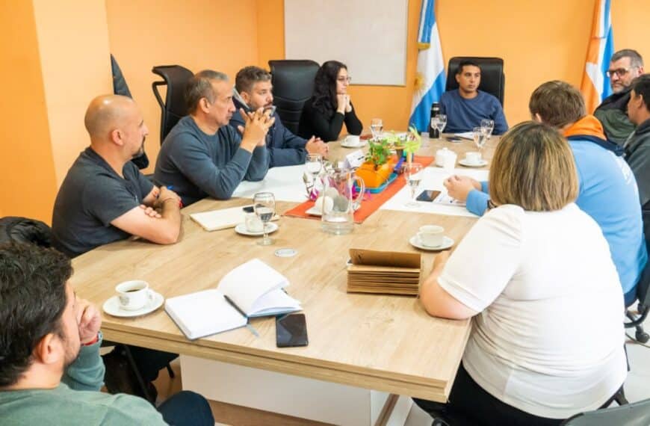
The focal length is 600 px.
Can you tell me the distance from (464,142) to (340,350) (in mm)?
2732

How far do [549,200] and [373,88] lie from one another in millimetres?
4461

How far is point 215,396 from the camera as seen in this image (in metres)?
2.05

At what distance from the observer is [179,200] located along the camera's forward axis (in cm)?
234

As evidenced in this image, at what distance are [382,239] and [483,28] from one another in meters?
3.85

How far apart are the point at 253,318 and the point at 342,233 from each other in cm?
68

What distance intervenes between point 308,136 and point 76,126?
1.46m

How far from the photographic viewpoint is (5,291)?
0.91 metres

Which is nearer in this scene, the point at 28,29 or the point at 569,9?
the point at 28,29

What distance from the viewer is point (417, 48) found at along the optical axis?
554cm

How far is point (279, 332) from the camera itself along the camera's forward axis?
143cm

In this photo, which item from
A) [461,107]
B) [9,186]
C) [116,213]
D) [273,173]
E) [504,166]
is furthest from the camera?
[461,107]

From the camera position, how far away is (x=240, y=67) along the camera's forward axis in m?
5.89

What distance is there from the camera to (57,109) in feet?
11.2

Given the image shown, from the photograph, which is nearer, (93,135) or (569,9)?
(93,135)

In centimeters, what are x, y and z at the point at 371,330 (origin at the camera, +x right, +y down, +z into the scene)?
(11, 28, 144)

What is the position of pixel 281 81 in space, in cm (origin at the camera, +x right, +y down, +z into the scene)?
(-33, -100, 457)

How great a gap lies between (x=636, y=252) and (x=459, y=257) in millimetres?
1132

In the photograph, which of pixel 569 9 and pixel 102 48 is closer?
pixel 102 48

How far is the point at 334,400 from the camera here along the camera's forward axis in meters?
1.90

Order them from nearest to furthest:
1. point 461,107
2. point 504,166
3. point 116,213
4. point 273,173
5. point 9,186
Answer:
point 504,166, point 116,213, point 273,173, point 9,186, point 461,107

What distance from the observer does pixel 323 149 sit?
11.1 ft

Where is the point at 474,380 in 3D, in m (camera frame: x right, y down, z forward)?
(0.39, 0.44, 1.59)
